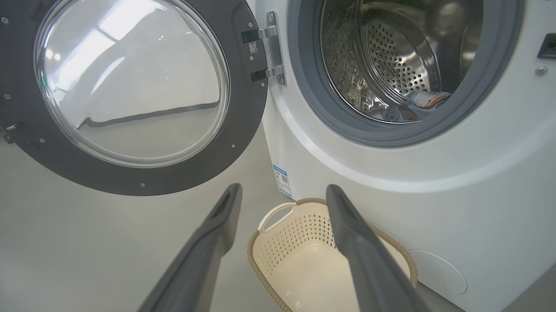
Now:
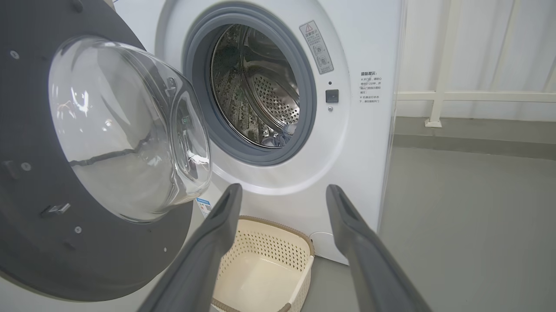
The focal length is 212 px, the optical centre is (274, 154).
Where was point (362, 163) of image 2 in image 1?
out of view
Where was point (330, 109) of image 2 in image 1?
[540, 71]
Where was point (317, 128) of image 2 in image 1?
[496, 103]
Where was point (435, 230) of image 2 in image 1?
out of view
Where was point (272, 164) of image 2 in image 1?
[383, 146]
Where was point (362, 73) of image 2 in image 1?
out of view
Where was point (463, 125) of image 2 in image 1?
out of view
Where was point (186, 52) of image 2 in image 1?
out of view
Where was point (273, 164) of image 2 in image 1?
[387, 146]
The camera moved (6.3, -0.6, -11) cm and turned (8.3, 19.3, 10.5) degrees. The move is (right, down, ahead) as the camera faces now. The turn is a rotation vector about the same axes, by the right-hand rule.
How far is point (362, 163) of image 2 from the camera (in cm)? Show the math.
In image 1: out of view, so can't triangulate
Depth by eye ≈ 37.5 cm
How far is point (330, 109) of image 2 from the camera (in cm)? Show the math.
In image 1: (540, 71)
Lens distortion: too large to triangulate
Depth by eye ≈ 37.4 cm
